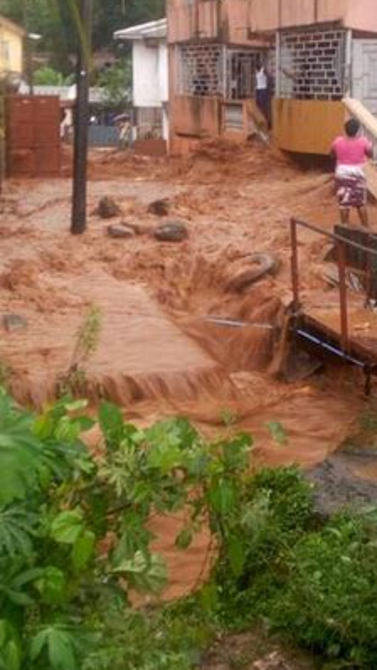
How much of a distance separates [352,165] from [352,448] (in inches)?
394

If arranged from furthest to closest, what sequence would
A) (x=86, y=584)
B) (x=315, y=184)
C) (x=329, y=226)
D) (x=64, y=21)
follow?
(x=315, y=184), (x=329, y=226), (x=86, y=584), (x=64, y=21)

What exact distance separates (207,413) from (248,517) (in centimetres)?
623

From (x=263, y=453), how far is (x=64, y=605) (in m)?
6.26

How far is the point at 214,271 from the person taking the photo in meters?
14.9

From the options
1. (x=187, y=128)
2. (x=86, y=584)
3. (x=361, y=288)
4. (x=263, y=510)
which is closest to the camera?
(x=86, y=584)

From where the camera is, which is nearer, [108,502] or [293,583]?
[108,502]

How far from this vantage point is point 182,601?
406 cm

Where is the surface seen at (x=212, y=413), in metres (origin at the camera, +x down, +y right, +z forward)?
(0.60, 0.19, 9.55)

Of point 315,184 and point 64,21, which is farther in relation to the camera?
point 315,184

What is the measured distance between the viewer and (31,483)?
2562 millimetres

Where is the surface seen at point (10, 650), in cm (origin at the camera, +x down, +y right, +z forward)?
(60, -33, 237)

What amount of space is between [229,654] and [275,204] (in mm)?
16238

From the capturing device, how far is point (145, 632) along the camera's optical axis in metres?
2.94

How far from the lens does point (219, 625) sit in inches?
162

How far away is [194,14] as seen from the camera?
91.2 feet

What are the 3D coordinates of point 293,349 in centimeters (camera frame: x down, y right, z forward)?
(13, 95, 1108)

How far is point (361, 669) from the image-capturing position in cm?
346

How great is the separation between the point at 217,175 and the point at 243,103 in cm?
279

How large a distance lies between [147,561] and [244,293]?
10685 mm

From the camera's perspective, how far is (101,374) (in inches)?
367

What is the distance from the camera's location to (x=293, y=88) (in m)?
23.3

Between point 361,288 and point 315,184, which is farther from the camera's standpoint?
point 315,184
